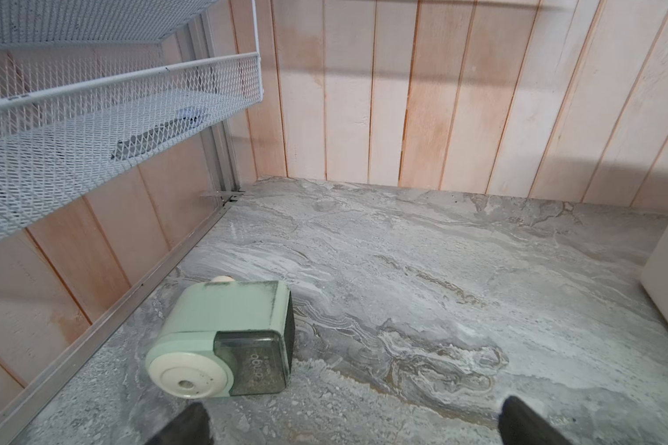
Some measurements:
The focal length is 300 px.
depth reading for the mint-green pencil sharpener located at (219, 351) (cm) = 18.3
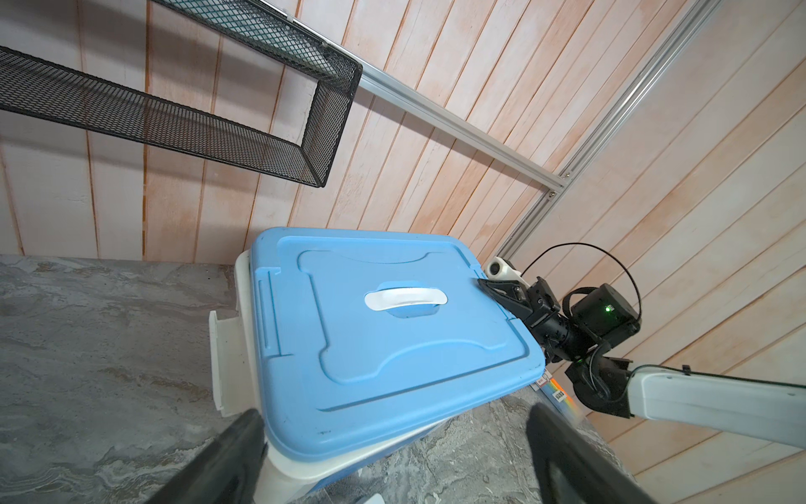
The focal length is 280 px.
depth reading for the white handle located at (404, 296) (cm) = 34.6
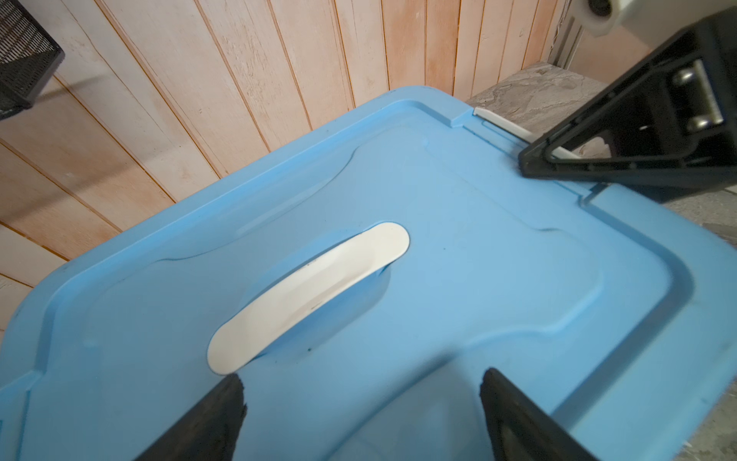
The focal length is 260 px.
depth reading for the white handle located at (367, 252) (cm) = 13.9
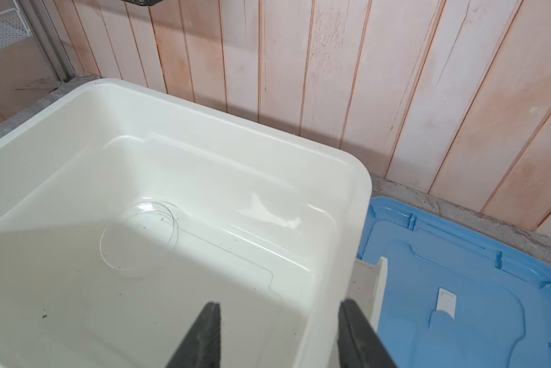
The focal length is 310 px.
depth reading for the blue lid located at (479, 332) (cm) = 32.7
